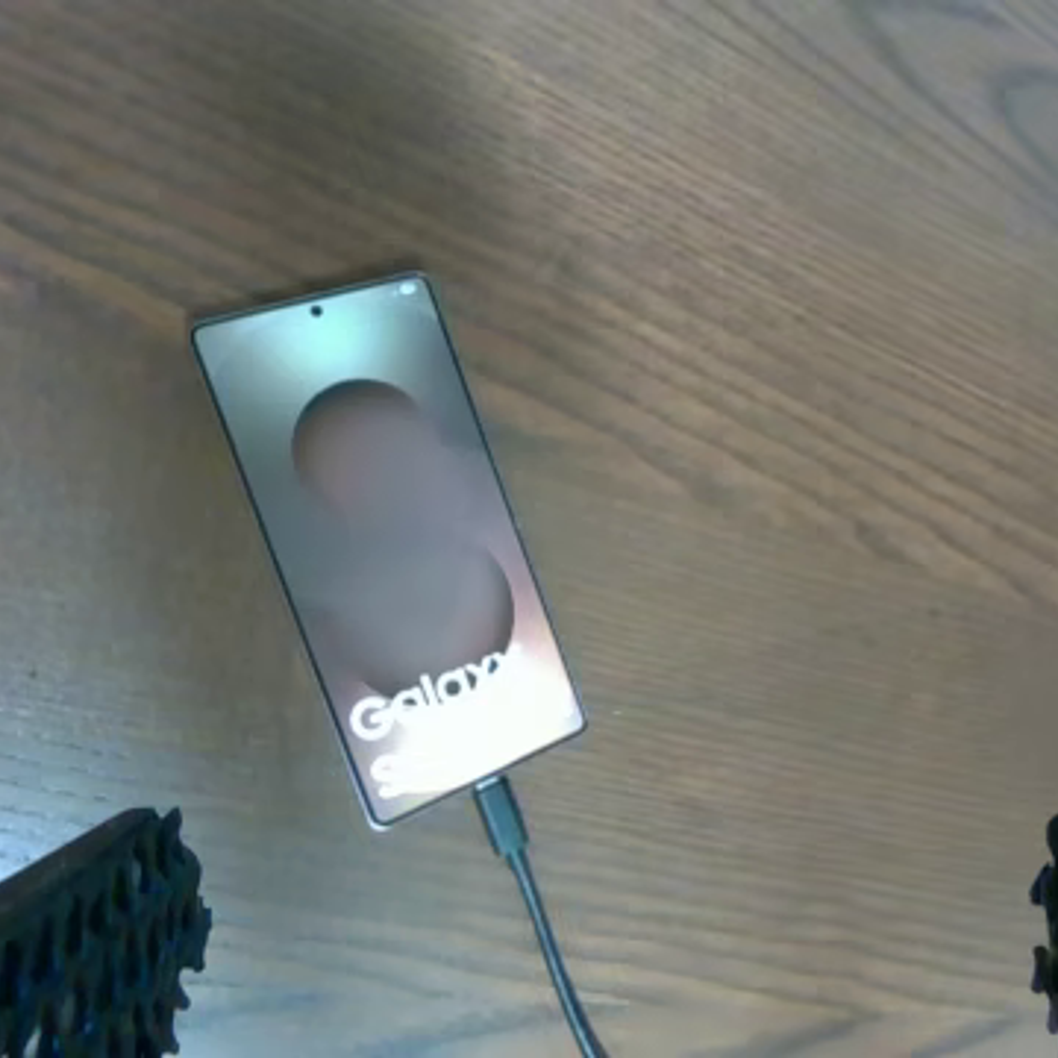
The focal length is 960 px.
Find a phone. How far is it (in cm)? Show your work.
Pixel: (330, 365)
Edge pixels: (306, 299), (481, 779)
Span in the image = √((481 - 306)² + (779 - 299)²) = 511 px
Real span ≈ 16.1 cm
Depth = focal length × real span / span in the image = 960 × 16.1 / 511 = 30.2 cm
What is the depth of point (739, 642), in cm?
36.6
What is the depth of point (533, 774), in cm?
32.3
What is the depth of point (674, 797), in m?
0.35
